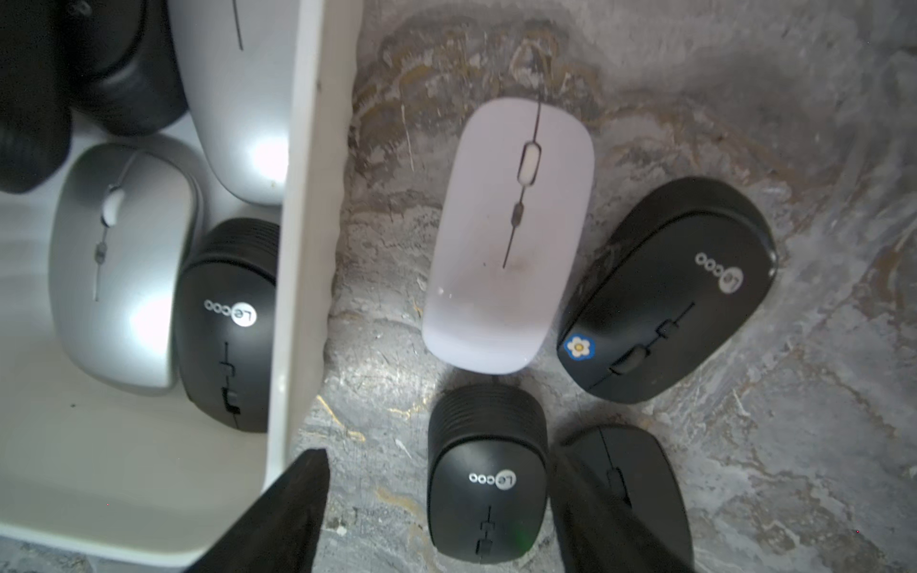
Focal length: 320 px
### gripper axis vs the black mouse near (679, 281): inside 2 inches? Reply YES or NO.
NO.

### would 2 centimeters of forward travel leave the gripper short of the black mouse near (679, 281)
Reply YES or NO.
YES.

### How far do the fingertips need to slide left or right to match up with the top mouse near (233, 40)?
Approximately 3.0 inches left.

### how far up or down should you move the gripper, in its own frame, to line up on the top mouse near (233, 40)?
It's 4.3 inches up in the gripper's frame.

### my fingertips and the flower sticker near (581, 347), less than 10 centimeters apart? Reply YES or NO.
YES.

